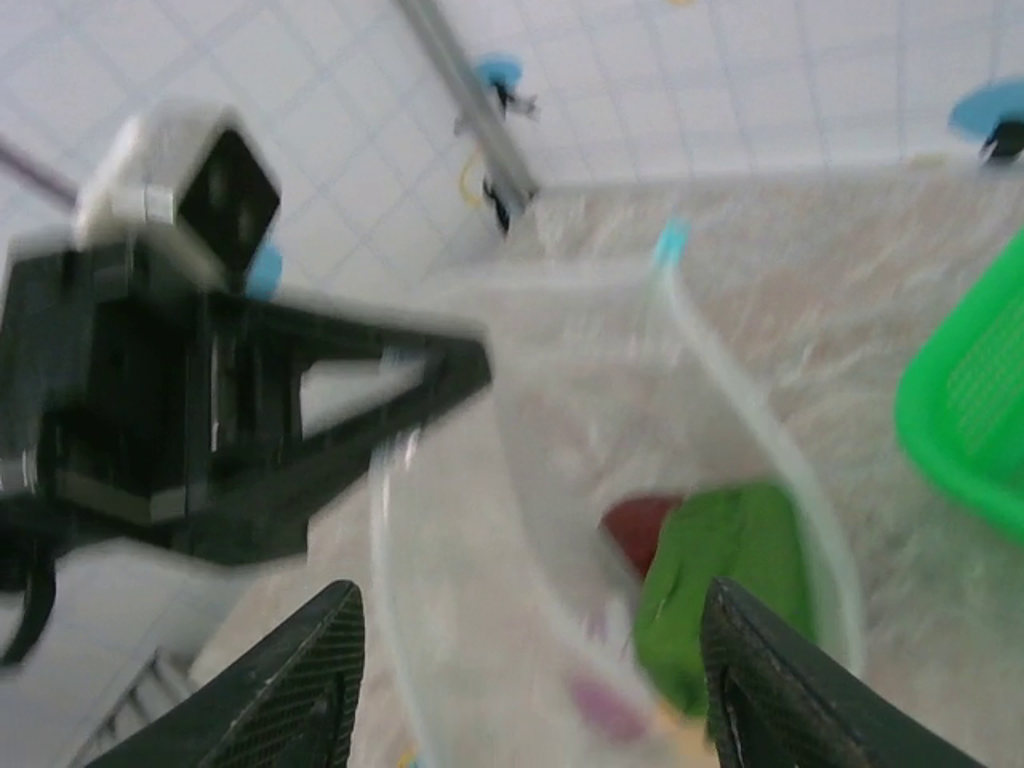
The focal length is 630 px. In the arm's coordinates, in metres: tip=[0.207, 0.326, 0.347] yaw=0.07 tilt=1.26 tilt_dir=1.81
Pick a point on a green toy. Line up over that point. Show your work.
Green toy: at (716, 528)
Where the gripper would land: below the picture
Error right in the picture ≈ 0.011 m
Error up in the picture ≈ 0.072 m
Picture right, in the arm's axes = (cos(yaw), sin(yaw)) = (cos(0.07), sin(0.07)) = (0.998, 0.070)
Picture up, in the arm's axes = (-sin(yaw), cos(yaw)) = (-0.070, 0.998)
Move = error right × picture right + error up × picture up = 0.011 × (0.998, 0.070) + 0.072 × (-0.070, 0.998) = (0.006, 0.073) m
Target = tip + move = (0.207, 0.326) + (0.006, 0.073) = (0.213, 0.399) m
Length of the move = √(0.006² + 0.073²) = 0.073 m
Lined up before moving (within 0.02 m)? 0.073 ≥ 0.02, so no
